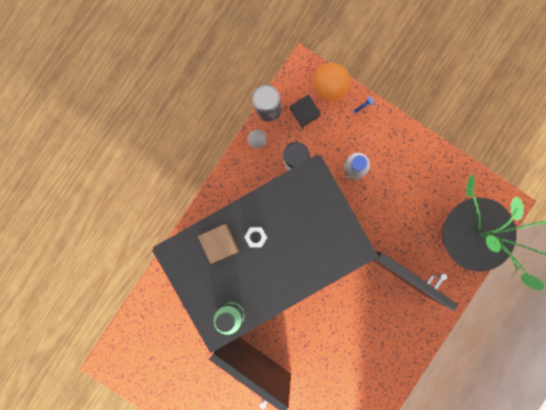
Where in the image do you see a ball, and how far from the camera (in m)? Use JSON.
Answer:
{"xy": [257, 138], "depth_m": 1.509}

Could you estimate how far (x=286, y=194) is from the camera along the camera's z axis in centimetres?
124.1

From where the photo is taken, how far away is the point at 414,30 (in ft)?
7.062

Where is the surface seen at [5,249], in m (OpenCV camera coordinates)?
(-0.779, 0.129, 2.176)

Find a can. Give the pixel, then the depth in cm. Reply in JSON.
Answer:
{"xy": [267, 103], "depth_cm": 141.6}

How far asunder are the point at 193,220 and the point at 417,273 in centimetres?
48.7

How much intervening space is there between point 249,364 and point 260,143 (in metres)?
0.455

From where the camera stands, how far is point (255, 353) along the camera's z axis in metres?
1.467

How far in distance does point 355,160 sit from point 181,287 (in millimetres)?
421

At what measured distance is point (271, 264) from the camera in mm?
1238

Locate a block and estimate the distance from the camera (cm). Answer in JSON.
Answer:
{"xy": [305, 110], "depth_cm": 150.0}

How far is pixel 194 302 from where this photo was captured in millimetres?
1241

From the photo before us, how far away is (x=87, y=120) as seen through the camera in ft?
7.157

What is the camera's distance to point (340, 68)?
4.871 feet

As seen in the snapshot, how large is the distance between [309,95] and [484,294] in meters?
0.716

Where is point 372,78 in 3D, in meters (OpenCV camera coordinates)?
(0.295, -0.376, 2.152)

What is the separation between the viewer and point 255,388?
1.231 metres
